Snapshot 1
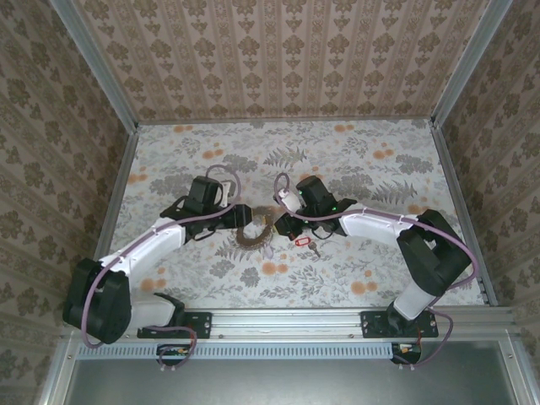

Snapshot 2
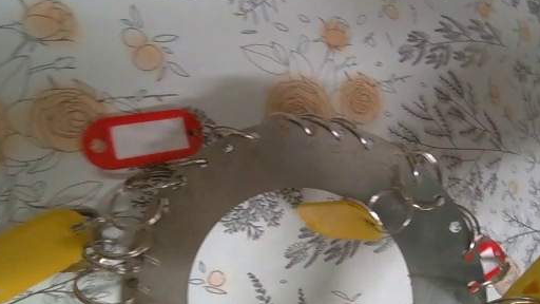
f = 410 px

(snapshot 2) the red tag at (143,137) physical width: 0.022 m
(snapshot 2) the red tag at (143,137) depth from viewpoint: 0.175 m
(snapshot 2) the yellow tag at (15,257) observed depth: 0.142 m
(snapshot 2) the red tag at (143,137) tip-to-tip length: 0.049 m
